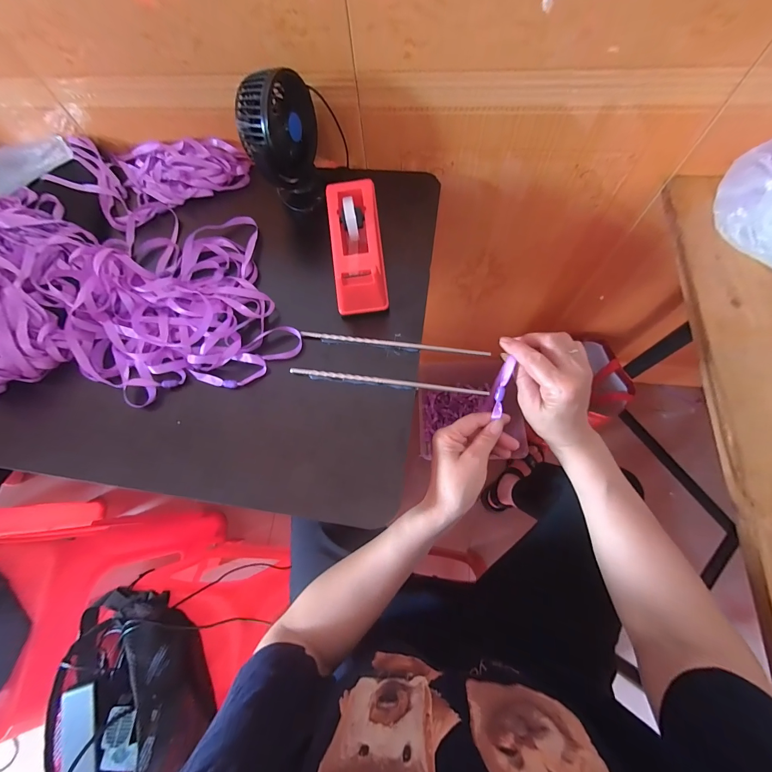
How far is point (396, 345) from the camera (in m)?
0.391
